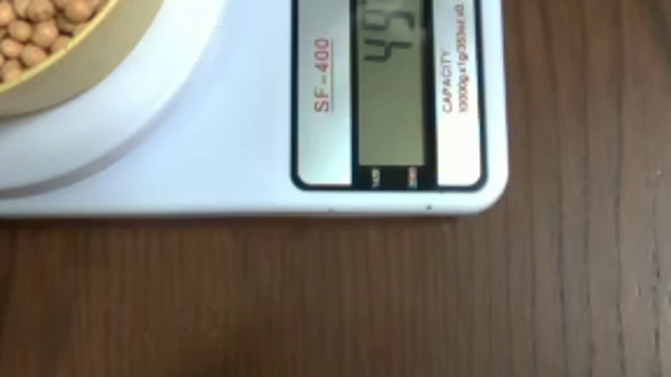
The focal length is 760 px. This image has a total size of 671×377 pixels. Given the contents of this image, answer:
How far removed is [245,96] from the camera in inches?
8.51

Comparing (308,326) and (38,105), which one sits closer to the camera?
(38,105)

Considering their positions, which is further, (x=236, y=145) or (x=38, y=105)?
(x=236, y=145)

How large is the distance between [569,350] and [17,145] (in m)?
0.164

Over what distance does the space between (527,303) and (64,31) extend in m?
0.147

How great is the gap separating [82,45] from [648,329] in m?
0.168

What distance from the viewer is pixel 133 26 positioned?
17.9 cm

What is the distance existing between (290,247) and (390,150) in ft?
0.138

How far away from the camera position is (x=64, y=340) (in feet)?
0.732

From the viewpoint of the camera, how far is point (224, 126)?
214mm

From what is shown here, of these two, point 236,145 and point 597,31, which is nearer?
point 236,145

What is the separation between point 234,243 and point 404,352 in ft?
0.195

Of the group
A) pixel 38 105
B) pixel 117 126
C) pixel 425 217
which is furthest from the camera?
pixel 425 217

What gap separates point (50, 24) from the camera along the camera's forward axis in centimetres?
19.0

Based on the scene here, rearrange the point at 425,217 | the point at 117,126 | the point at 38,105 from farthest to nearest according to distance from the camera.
the point at 425,217
the point at 117,126
the point at 38,105

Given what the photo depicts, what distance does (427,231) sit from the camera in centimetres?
22.4

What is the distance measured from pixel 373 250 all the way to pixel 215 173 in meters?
0.052

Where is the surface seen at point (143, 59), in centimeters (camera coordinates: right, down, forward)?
(-5.2, -3.5, 20.1)

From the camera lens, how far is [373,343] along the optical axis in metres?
0.218

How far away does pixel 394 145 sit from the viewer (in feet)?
0.701

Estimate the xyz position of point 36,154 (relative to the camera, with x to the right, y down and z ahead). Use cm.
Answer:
(-8.3, -0.9, 20.6)

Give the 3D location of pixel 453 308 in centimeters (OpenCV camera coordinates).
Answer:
(3.3, 3.5, 21.9)

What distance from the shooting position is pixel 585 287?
0.218 meters
